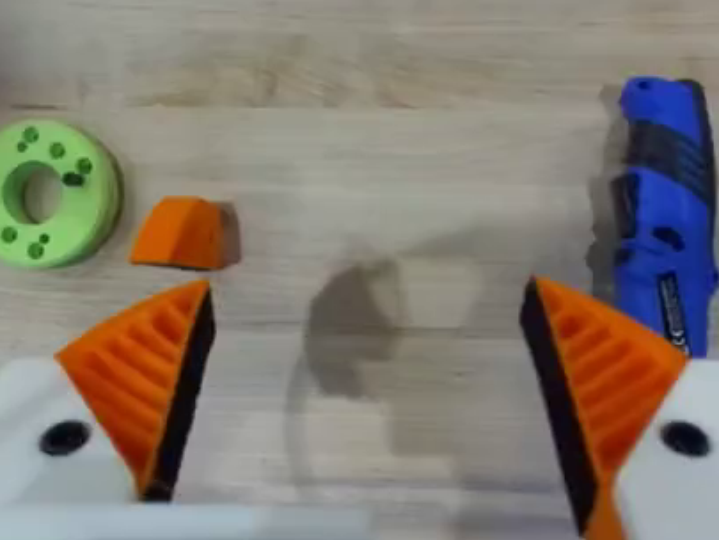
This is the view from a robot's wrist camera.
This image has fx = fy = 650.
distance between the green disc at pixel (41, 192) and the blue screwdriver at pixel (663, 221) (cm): 36.3
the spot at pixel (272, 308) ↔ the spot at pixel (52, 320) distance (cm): 13.7
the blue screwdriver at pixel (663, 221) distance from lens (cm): 34.3
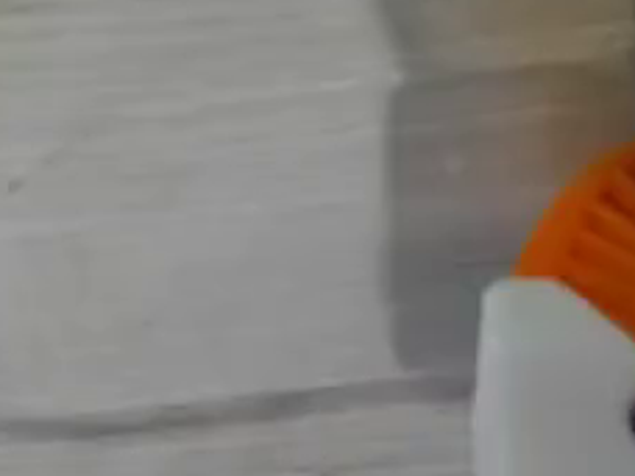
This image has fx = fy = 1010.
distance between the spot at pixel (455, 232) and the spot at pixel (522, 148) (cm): 2.1
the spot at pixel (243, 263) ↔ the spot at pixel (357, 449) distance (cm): 4.9
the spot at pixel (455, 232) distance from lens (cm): 18.8
